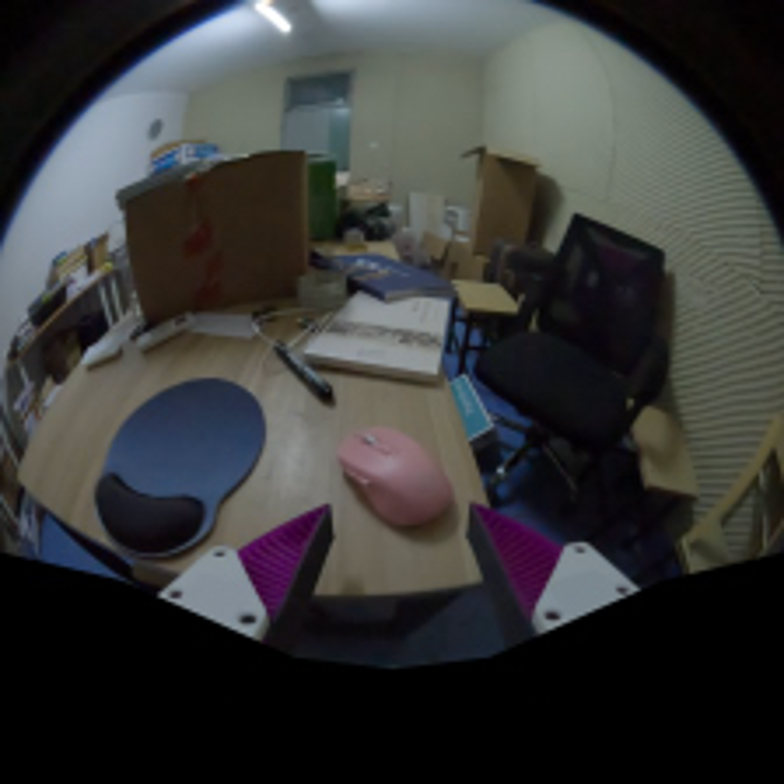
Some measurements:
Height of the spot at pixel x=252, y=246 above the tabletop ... 5 in.
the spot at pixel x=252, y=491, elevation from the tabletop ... 0 in.
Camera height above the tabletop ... 9 in.
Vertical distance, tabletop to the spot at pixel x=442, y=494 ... 1 in.
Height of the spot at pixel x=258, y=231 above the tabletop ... 6 in.
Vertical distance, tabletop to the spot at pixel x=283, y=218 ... 6 in.
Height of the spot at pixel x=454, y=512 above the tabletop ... 0 in.
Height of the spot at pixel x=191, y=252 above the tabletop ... 5 in.
